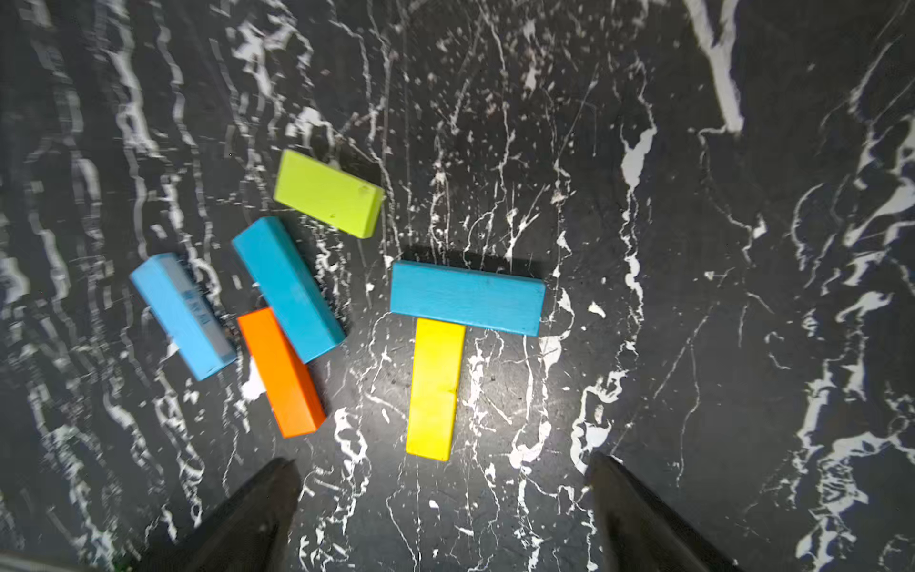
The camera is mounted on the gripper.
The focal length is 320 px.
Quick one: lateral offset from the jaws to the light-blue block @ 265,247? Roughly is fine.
Left by 117 mm

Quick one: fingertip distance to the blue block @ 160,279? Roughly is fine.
245 mm

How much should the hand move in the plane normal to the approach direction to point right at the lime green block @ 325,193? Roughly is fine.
Left by 72 mm, up by 50 mm

